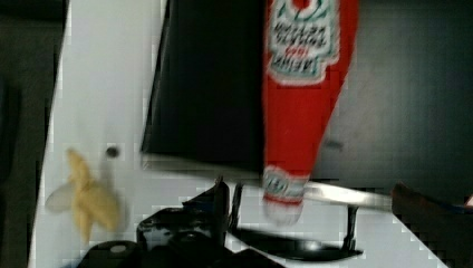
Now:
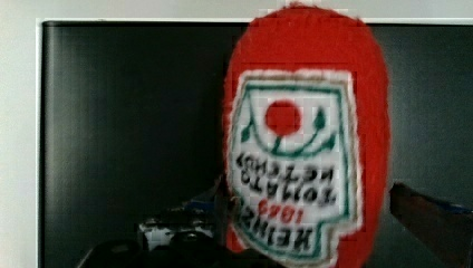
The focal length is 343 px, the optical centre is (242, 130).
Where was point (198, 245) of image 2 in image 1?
on the gripper
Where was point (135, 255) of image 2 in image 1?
on the gripper
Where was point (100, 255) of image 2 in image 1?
on the gripper
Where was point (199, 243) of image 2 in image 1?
on the gripper
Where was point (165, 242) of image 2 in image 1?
on the gripper
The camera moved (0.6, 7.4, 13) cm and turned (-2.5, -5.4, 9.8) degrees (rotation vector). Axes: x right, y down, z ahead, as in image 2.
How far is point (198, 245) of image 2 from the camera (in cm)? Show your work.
Match in image 1: it moves with the camera, so can't triangulate
Estimated depth ≈ 9.6 cm
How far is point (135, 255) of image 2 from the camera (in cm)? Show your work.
Match in image 1: it moves with the camera, so can't triangulate
Estimated depth ≈ 9.2 cm
